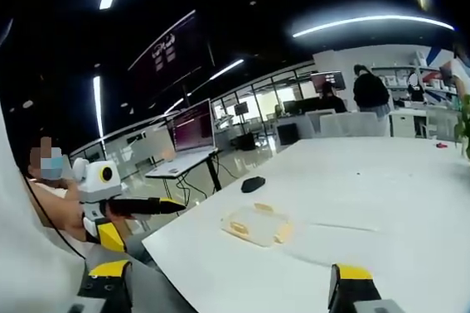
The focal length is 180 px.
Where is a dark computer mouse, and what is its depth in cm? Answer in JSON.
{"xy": [252, 184], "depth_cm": 63.5}
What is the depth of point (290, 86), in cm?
436.1
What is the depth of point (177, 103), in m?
4.981
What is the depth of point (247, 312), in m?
0.211
